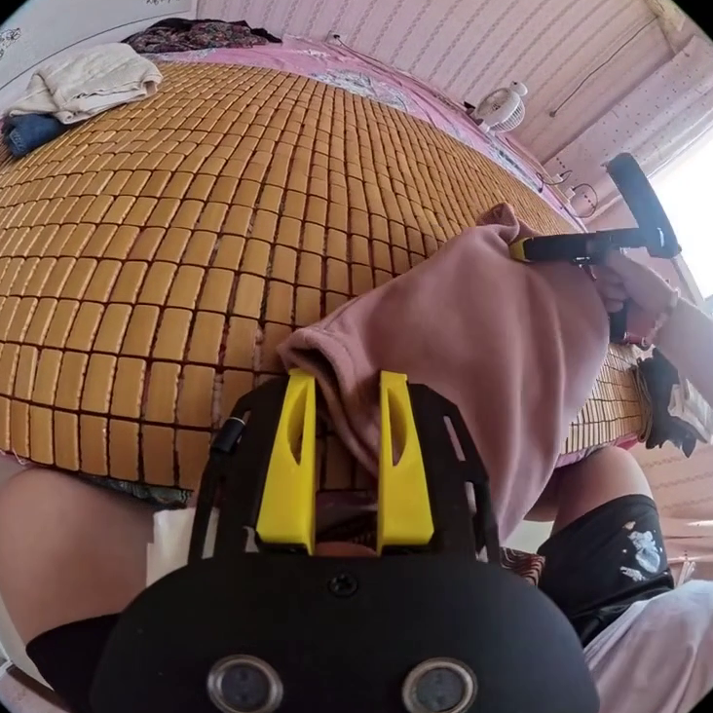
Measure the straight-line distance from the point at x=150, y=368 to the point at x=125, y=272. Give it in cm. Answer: ~8.5 cm.
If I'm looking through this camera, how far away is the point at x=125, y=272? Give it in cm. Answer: ~15.8 cm.
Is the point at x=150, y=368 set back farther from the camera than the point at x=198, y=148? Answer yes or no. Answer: No.
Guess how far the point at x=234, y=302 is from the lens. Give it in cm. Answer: ~18.4 cm.
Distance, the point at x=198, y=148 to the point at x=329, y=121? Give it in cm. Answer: ~24.5 cm.
